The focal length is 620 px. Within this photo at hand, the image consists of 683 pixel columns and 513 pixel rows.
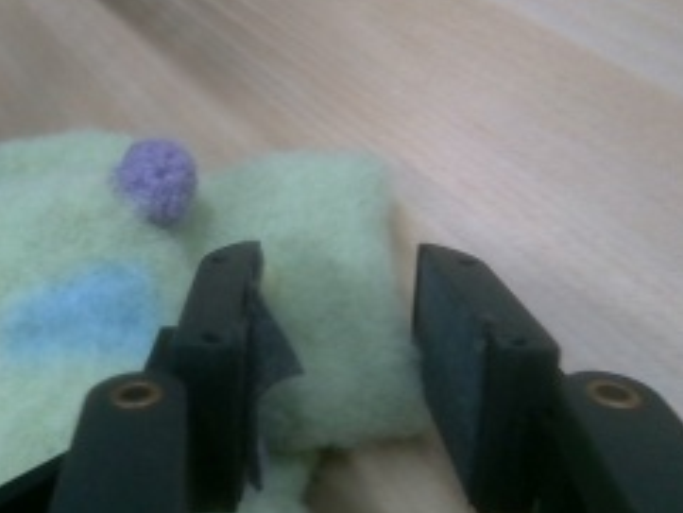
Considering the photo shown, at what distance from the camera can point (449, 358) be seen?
0.277ft

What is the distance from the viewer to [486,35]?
0.144m

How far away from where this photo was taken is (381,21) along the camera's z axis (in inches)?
6.13

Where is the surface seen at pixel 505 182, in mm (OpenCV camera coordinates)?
(33, -15, 128)

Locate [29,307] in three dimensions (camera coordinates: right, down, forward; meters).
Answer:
(-0.058, 0.009, 0.109)

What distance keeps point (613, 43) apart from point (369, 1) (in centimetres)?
6.0

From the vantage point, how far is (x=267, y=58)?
163 millimetres

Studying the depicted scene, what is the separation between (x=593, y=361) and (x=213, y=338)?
0.227ft

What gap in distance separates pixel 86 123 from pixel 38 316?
0.286ft

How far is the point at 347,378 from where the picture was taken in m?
0.097

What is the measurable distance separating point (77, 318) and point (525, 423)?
71 millimetres

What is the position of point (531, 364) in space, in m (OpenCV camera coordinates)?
(0.021, 0.012, 0.071)

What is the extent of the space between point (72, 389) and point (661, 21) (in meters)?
0.132

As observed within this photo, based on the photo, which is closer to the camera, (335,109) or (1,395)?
(1,395)

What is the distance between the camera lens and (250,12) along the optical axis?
0.173m

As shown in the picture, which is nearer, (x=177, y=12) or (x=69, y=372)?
(x=69, y=372)

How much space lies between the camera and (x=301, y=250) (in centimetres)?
11.3

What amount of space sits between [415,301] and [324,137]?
6.0 cm

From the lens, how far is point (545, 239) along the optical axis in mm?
120

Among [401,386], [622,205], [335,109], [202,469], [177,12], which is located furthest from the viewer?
[177,12]

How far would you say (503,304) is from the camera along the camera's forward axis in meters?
0.080

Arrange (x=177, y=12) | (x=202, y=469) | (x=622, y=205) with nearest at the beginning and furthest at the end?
(x=202, y=469), (x=622, y=205), (x=177, y=12)

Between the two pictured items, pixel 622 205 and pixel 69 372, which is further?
pixel 622 205
